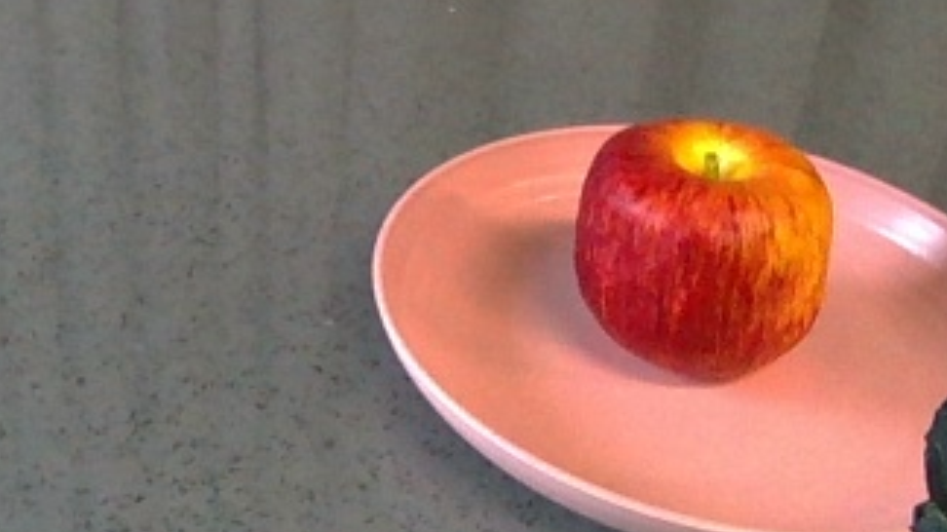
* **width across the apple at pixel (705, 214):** 6.6 cm
